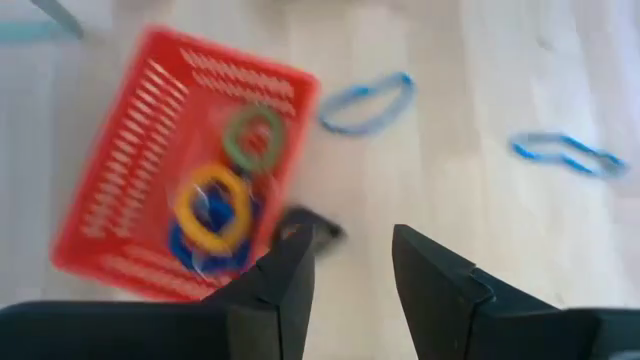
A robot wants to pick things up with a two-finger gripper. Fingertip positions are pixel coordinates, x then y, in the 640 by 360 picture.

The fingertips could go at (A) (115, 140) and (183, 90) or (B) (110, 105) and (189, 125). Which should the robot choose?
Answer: B

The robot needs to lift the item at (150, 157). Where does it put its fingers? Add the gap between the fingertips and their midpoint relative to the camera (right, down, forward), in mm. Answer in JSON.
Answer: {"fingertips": [[191, 169], [304, 208]], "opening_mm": 86, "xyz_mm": [-55, 4, 233]}

